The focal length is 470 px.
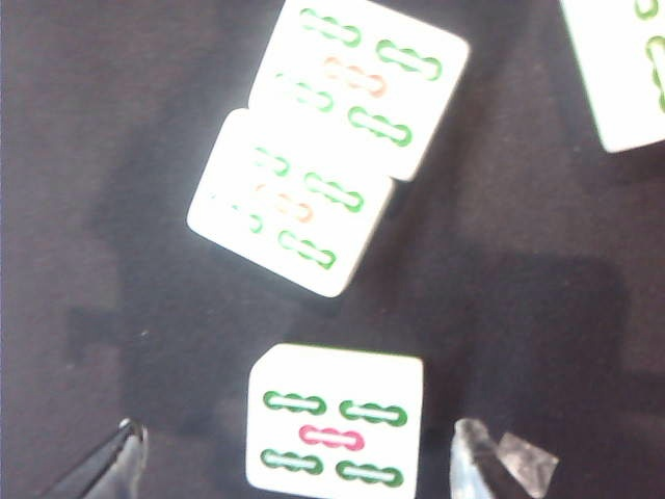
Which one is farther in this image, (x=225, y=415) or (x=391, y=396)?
(x=225, y=415)

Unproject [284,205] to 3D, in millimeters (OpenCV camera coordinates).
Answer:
(-14, -11, 116)

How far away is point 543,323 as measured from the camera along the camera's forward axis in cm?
12.8

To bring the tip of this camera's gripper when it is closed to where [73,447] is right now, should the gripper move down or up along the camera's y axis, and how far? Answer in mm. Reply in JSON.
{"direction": "down", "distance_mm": 28}

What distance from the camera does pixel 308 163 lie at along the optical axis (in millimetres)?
114

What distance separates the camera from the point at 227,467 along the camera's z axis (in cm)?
14.9

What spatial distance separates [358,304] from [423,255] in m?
0.02

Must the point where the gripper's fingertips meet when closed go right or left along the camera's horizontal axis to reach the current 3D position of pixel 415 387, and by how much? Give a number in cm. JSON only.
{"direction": "right", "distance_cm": 2.7}

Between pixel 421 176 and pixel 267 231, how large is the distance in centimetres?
4.5

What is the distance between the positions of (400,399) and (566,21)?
104 mm

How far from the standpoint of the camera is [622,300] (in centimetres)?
12.4

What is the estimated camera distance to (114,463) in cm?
8.4

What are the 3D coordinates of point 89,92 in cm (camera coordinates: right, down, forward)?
(-7.8, -4.9, 14.6)

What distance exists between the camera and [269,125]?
0.12 m

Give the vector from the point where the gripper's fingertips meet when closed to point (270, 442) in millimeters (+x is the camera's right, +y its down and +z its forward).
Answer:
(-9, 12, 29)

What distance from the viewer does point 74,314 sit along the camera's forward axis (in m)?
0.15

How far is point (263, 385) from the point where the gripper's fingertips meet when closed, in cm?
3.0

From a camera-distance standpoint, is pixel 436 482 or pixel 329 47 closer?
pixel 329 47

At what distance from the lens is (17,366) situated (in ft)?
0.53

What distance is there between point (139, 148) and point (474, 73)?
3.94 inches

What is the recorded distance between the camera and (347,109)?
0.366ft

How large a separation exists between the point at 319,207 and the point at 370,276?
0.03 metres

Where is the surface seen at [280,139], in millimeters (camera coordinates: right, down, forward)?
(-15, -27, 115)

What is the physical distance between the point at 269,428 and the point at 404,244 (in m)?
0.06
